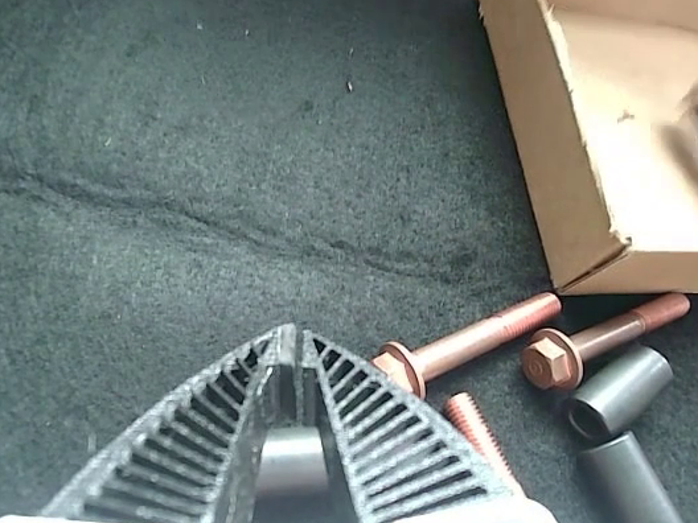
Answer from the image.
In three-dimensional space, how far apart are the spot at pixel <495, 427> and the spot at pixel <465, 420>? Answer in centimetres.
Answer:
1.4 cm
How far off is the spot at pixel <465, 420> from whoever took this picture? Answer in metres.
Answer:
0.166 m
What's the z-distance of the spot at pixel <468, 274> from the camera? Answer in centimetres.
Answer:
19.7 cm
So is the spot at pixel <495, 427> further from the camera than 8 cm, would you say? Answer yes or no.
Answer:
yes
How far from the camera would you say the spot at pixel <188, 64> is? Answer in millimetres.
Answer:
204 mm
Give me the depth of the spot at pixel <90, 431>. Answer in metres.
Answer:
0.146 m
